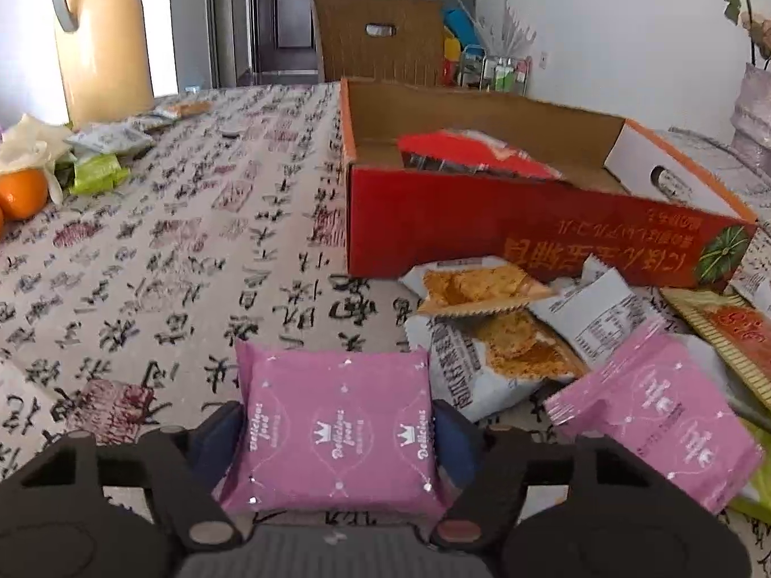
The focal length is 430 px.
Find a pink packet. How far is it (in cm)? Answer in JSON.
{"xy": [340, 425], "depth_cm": 13.3}
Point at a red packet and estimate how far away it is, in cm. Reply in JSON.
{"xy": [477, 152], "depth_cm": 19.1}
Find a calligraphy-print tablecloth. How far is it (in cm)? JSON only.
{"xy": [130, 277], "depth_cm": 24.4}
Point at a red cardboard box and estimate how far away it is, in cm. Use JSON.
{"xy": [516, 231], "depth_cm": 21.6}
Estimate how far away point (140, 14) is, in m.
0.46
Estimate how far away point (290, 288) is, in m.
0.24
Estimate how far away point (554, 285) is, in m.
0.24
